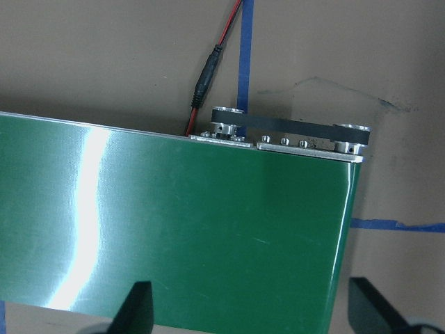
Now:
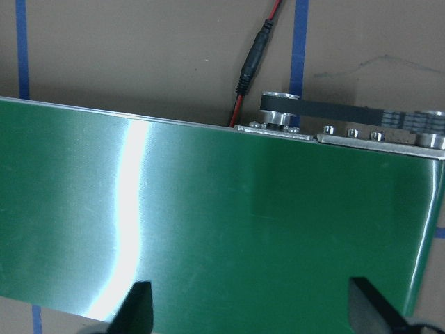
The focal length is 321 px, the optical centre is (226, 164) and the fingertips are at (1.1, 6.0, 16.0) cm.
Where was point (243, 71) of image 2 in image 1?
[197, 88]
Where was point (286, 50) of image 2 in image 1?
[234, 70]
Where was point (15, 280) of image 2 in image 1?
out of view
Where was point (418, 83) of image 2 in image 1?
[342, 100]
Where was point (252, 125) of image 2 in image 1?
[203, 135]
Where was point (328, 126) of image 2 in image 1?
[265, 136]
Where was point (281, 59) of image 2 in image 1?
[230, 78]
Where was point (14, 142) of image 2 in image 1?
out of view
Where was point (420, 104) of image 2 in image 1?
[342, 117]
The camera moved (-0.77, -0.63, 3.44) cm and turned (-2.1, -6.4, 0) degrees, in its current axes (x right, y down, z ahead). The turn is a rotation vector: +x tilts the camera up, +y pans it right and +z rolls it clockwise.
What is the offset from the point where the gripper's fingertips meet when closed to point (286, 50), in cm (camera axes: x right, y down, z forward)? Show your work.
In image 1: (234, 70)
Lens distortion: small
Corrected for the turn = (234, 70) rotated by (2.1, 6.4, 0) degrees = (270, 56)
Parallax in x = 270 - 286 = -16 px
Pixels from centre = 270 - 226 = 44 px
Depth = (focal length * move right - pixels from centre * move ahead) / parallax = (321 * (-0.77) - 44 * 3.44) / (-16) = (-247.17 - 151.36) / (-16) = -398.53 / (-16) = 24.9 cm
Right of the camera = (x - centre x) * depth / focal length = (286 - 226) * 24.9 / 321 = 4.7 cm
Down from the camera = (y - centre y) * depth / focal length = (50 - 164) * 24.9 / 321 = -8.8 cm
From the fingertips = (right, down, depth) - fingertips = (4.7, -8.8, 24.9) - (1.1, 6.0, 16.0) = (3.6, -14.8, 8.9) cm
Between the fingers? no
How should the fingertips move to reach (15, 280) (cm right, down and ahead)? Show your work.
In image 1: out of view, so can't triangulate
Depth: about 24.1 cm
Right of the camera = (x - centre x) * depth / focal length = (15 - 226) * 24.1 / 321 = -15.8 cm
Down from the camera = (y - centre y) * depth / focal length = (280 - 164) * 24.1 / 321 = 8.7 cm
From the fingertips = (right, down, depth) - fingertips = (-15.8, 8.7, 24.1) - (1.1, 6.0, 16.0) = (-16.9, 2.7, 8.1) cm
Between the fingers? no
